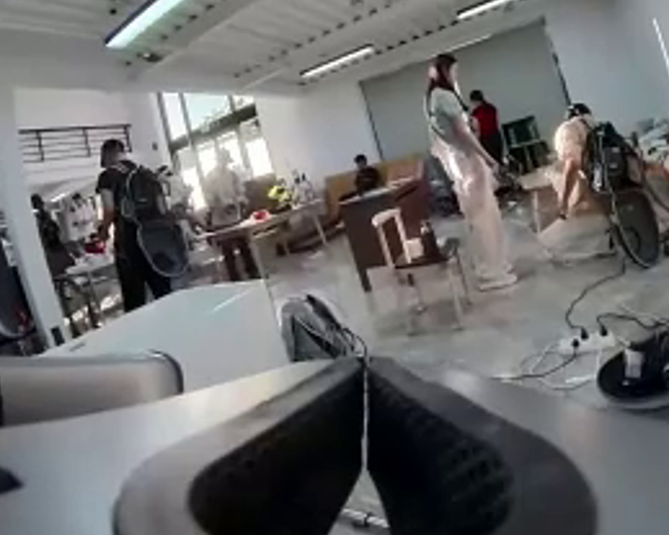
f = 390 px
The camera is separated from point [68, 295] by 3.8 m.
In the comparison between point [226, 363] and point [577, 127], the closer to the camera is point [226, 363].
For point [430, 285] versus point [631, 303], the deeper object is point [430, 285].
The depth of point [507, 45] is 4.2 m.
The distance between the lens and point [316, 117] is 4.8 m.
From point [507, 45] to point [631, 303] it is 4.0 m.
